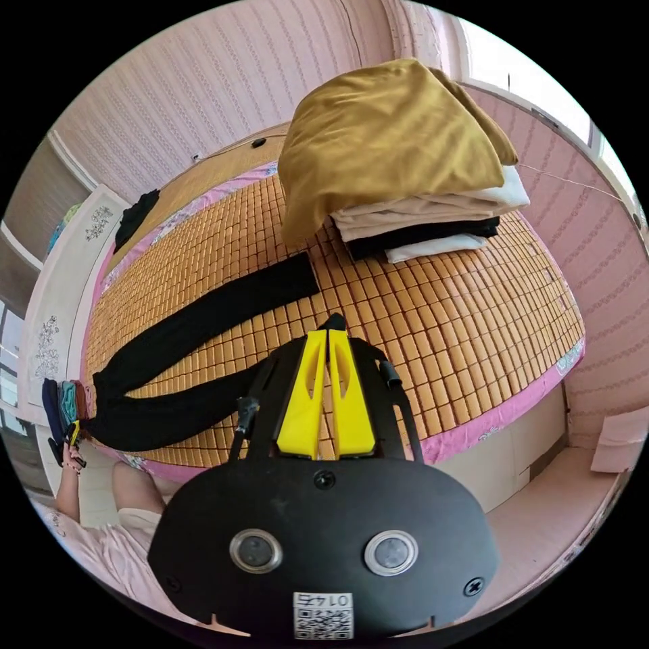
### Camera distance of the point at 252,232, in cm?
Approx. 38.6 centimeters.

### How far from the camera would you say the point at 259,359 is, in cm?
Approx. 28.5 centimeters.

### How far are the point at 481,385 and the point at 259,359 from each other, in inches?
Approx. 13.2 inches.

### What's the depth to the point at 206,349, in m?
Approx. 0.311 meters.

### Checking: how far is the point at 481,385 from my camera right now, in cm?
Approx. 21.1 centimeters.

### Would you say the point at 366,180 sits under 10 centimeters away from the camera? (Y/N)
N.

